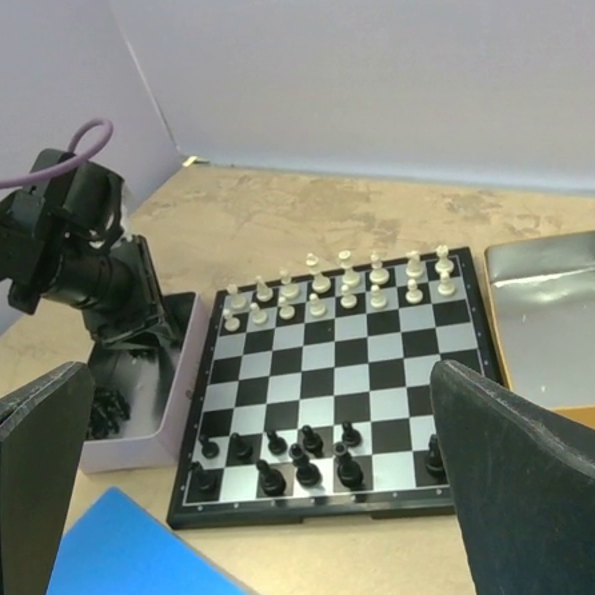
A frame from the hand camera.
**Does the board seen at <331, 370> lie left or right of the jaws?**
Right.

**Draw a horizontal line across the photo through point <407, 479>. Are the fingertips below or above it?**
Above.

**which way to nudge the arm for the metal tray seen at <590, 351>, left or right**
Right.

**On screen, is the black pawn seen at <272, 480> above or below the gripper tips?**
Below.

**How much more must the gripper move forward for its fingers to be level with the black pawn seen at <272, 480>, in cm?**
Approximately 10.3 cm.

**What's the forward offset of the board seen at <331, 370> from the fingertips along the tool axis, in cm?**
Approximately 21.1 cm.

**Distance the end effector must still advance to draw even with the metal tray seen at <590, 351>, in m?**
Approximately 0.193 m.

